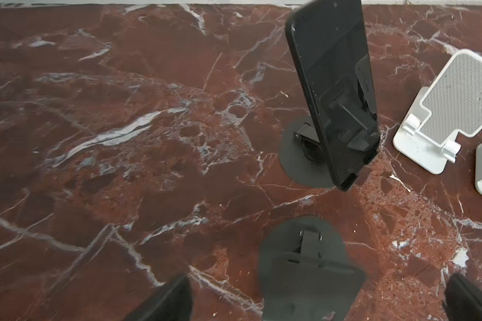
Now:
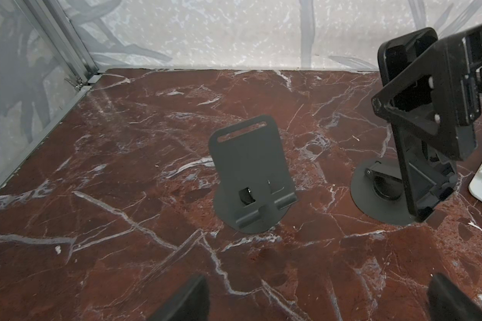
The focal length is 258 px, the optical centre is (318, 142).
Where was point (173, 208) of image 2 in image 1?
[70, 203]
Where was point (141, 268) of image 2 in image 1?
[43, 280]
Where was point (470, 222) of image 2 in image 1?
[391, 174]
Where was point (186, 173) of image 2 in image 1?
[79, 158]
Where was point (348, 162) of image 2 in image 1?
[276, 124]
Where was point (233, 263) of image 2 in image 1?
[156, 255]
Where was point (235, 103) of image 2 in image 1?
[132, 56]
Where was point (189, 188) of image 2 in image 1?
[87, 176]
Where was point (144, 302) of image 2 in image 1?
[55, 314]
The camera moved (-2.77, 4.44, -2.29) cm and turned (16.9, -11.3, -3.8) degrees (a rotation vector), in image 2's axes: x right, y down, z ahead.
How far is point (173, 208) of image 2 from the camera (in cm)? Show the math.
In image 1: (70, 203)
Lens distortion: small
With the camera's turn undone = (70, 203) rotated by (-16.9, 11.3, 3.8) degrees = (129, 260)
Parallax in y = 260 - 208 = 52 px
Pixels from centre = 260 - 142 = 118 px
Depth = (focal length * move down - pixels from centre * move ahead) / parallax = (258 * 4.44 - 118 * (-2.29)) / 52 = (1145.52 - (-270.22)) / 52 = 1415.74 / 52 = 27.2 cm
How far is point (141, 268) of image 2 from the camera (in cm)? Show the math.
In image 1: (43, 280)
Lens distortion: small, but non-square pixels can throw off triangulation
Depth: about 22.7 cm
